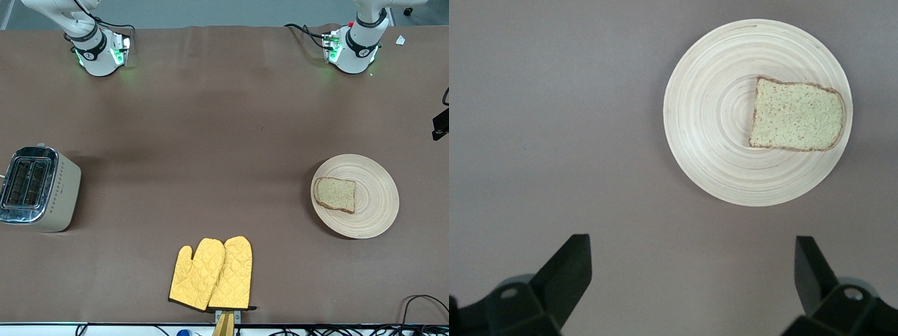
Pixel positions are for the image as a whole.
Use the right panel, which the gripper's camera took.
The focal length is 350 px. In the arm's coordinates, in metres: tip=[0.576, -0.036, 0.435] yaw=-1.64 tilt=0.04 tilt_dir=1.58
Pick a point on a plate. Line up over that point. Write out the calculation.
Plate: pixel (712, 113)
Spot straight below the gripper: (719, 138)
Error right in the picture ≈ -0.010 m
Error up in the picture ≈ 0.044 m
Picture right, in the arm's axes = (cos(yaw), sin(yaw)) = (cos(-1.64), sin(-1.64)) = (-0.069, -0.998)
Picture up, in the arm's axes = (-sin(yaw), cos(yaw)) = (0.998, -0.069)
Move = error right · picture right + error up · picture up = -0.010 · (-0.069, -0.998) + 0.044 · (0.998, -0.069) = (0.045, 0.007) m
New position = tip + move = (0.576, -0.036) + (0.045, 0.007) = (0.621, -0.029) m
Distance to move = √(0.045² + 0.007²) = 0.046 m
Lined up before moving (within 0.02 m)? 0.046 ≥ 0.02, so no
